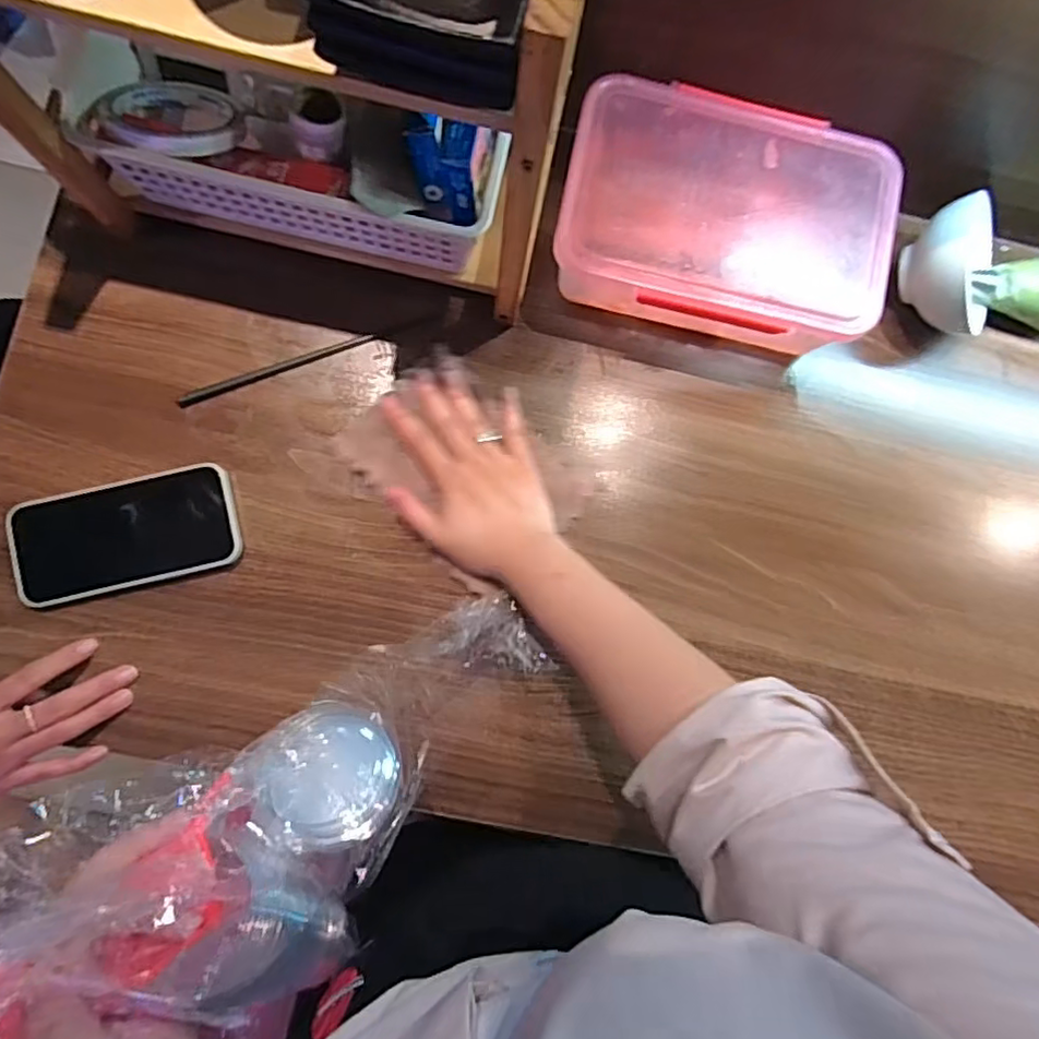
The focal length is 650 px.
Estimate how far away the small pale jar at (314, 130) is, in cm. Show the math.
Opposite edges: (317, 89), (317, 161)
Physical size ≈ 5.1 cm
Size in the image = 161 - 89 = 72 px
Depth = focal length · physical size / size in the image = 650 · 5.1 / 72 = 46.0 cm
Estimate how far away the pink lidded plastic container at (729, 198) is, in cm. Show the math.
Opposite edges: (564, 182), (892, 263)
Physical size ≈ 27.7 cm
Size in the image = √((892 - 564)² + (263 - 182)²) = 338 px
Depth = focal length · physical size / size in the image = 650 · 27.7 / 338 = 53.3 cm
